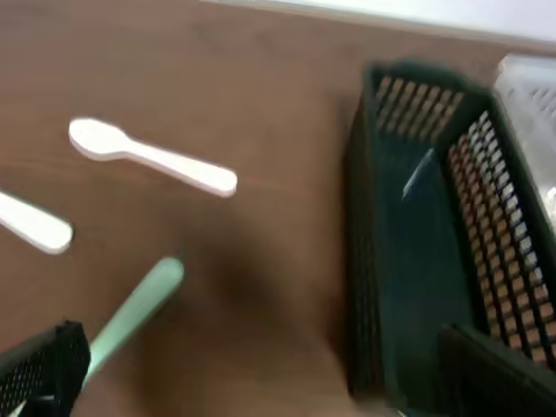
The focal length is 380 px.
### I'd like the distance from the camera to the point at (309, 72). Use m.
The camera is 0.463 meters from the point at (309, 72).

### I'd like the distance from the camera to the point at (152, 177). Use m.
The camera is 0.331 meters from the point at (152, 177).

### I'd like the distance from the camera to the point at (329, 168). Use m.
The camera is 0.378 meters from the point at (329, 168).

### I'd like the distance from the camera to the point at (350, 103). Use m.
The camera is 0.442 meters from the point at (350, 103).

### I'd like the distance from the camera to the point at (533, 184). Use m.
The camera is 0.282 meters from the point at (533, 184).

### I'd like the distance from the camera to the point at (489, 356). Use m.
The camera is 0.076 meters from the point at (489, 356).

